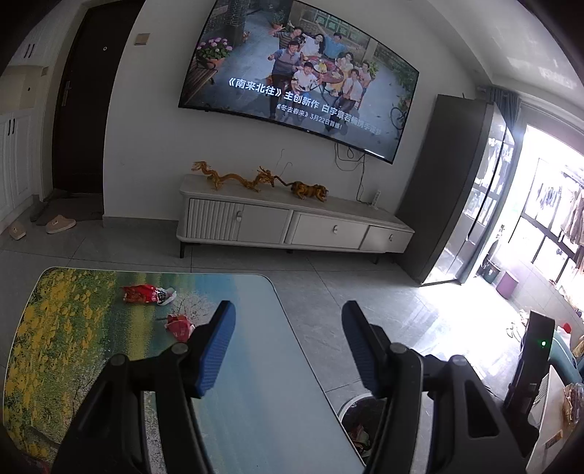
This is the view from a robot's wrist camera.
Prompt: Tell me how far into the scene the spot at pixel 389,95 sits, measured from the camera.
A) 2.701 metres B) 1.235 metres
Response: B)

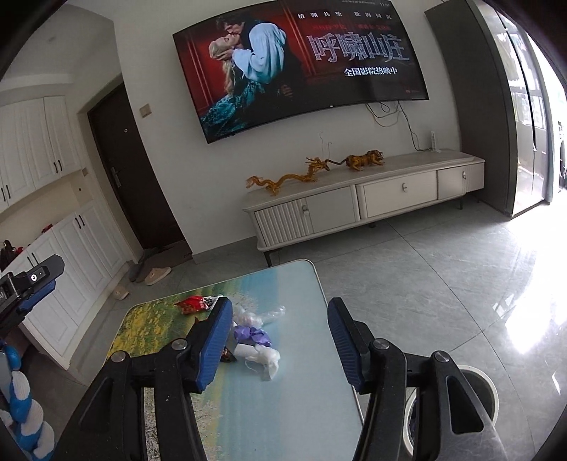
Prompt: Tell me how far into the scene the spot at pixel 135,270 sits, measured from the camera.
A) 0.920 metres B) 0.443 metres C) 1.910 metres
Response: C)

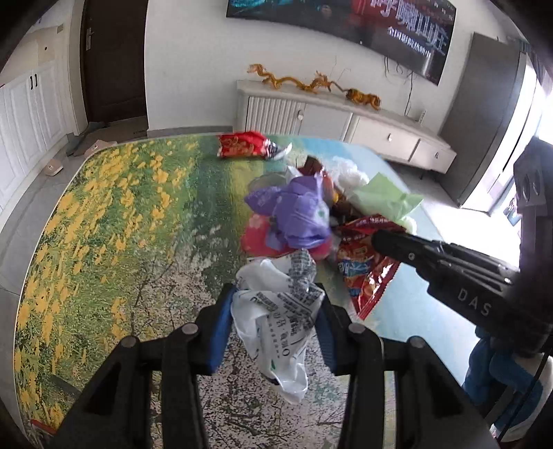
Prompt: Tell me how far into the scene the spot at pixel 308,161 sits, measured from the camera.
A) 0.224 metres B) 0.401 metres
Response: A)

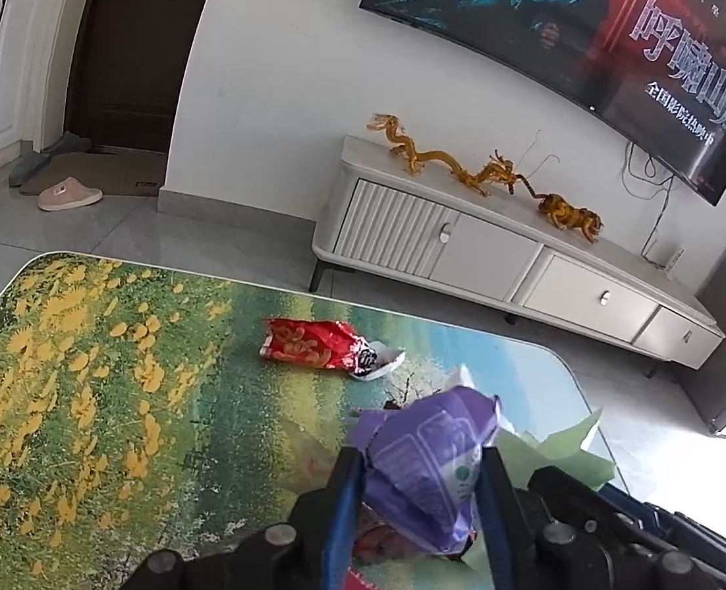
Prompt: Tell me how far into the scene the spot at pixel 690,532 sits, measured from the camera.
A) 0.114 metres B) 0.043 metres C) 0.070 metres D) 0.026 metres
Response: A)

